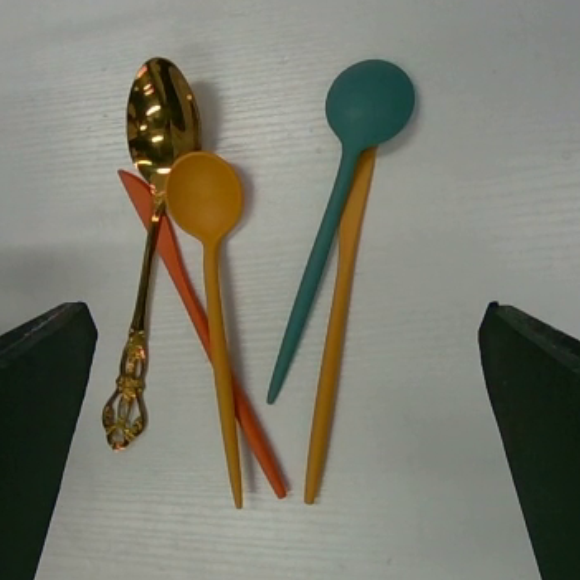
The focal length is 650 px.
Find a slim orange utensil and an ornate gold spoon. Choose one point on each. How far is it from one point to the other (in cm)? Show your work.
Slim orange utensil: at (351, 220), depth: about 31.3 cm
Ornate gold spoon: at (161, 109), depth: about 31.6 cm
Offset in the image plane: about 10.6 cm
Depth offset = 31.6 - 31.3 = 0.3 cm
Distance = sqrt(offset in the image plane^2 + depth offset^2) = sqrt(10.6^2 + 0.3^2) = 10.6 cm
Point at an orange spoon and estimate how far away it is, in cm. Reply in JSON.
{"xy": [205, 189], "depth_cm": 32.5}
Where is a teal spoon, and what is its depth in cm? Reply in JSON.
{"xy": [370, 101], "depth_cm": 30.5}
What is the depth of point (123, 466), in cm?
34.5
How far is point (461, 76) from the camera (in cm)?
30.3
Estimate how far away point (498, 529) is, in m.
0.292
